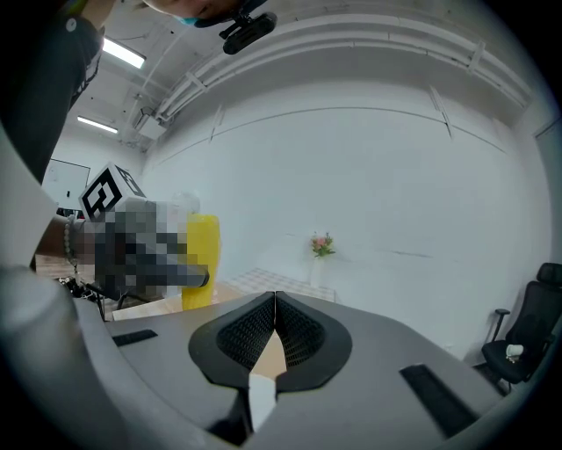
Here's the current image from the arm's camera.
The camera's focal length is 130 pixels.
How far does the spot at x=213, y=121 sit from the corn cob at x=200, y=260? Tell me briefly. roughly 2.091 m
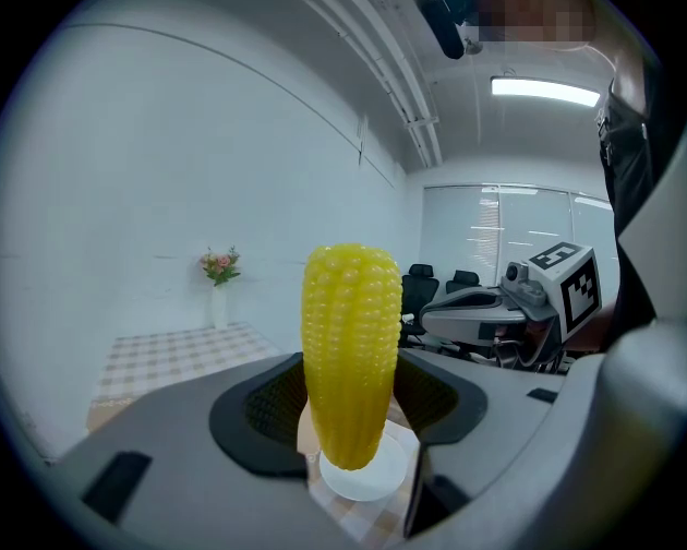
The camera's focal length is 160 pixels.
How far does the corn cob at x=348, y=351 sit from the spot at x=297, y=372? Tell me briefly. roughly 0.038 m
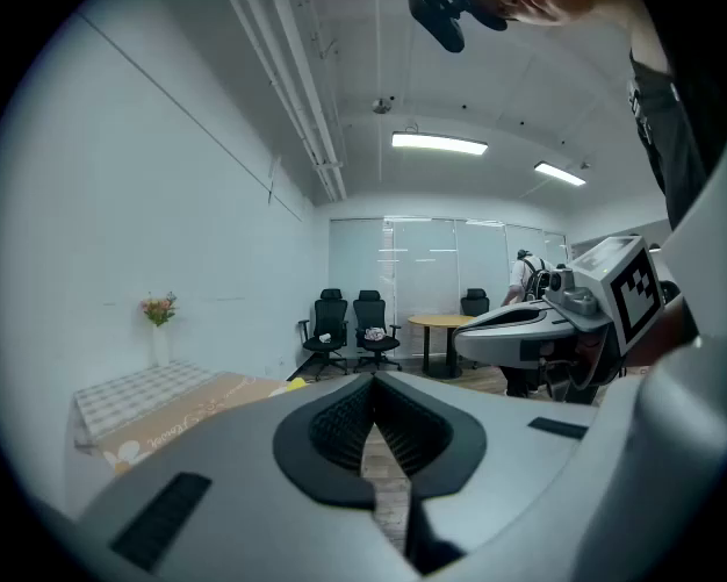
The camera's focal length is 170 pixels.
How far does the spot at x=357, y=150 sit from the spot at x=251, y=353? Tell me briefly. roughly 3.481 m
